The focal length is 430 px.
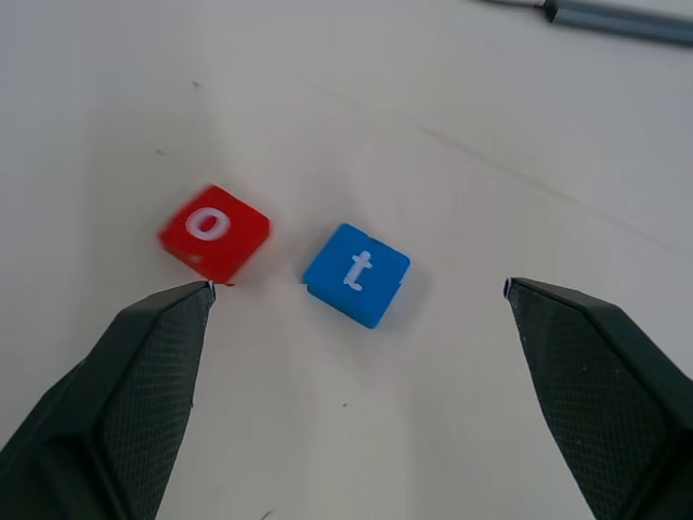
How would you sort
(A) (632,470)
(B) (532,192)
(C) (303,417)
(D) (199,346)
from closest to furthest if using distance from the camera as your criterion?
1. (A) (632,470)
2. (D) (199,346)
3. (C) (303,417)
4. (B) (532,192)

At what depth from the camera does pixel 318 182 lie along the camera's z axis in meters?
0.200

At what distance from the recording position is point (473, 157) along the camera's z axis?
0.722 ft

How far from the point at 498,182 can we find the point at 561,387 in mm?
154

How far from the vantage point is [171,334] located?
0.255ft

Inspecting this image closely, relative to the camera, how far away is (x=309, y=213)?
0.628ft

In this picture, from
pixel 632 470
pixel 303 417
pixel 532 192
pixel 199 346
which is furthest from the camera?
pixel 532 192

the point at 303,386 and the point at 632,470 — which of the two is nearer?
the point at 632,470

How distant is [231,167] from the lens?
0.652 feet

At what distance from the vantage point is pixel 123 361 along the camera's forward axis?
0.063 metres

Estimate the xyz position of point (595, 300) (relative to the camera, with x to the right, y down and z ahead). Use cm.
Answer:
(4.7, 0.8, 7.8)

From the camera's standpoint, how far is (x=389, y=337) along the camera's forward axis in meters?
0.167

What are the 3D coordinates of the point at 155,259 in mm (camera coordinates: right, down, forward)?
(-75, 0, 172)

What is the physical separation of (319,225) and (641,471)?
146mm

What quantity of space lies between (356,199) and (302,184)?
2.6 centimetres

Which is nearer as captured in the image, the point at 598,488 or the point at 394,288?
the point at 598,488

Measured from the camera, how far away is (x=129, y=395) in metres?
0.062

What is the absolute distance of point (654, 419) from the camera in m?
0.058

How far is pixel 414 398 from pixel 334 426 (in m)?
0.030

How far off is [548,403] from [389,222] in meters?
0.120

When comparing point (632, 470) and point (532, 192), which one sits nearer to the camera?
point (632, 470)

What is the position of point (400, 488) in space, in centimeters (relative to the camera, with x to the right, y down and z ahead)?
(1.9, 7.3, 13.6)

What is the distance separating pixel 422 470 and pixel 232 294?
3.81 inches
